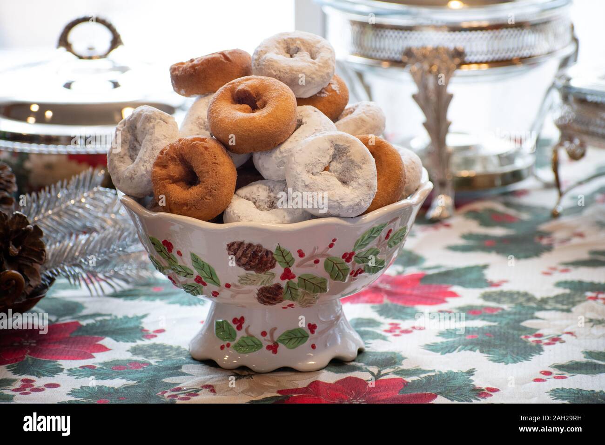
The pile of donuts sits seven hundred sixty-eight millimetres from the camera.
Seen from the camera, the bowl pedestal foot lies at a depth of eight hundred thirty-nine millimetres.
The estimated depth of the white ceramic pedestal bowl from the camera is seven hundred eighty-seven millimetres.
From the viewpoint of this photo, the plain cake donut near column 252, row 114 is seven hundred sixty-seven millimetres away.
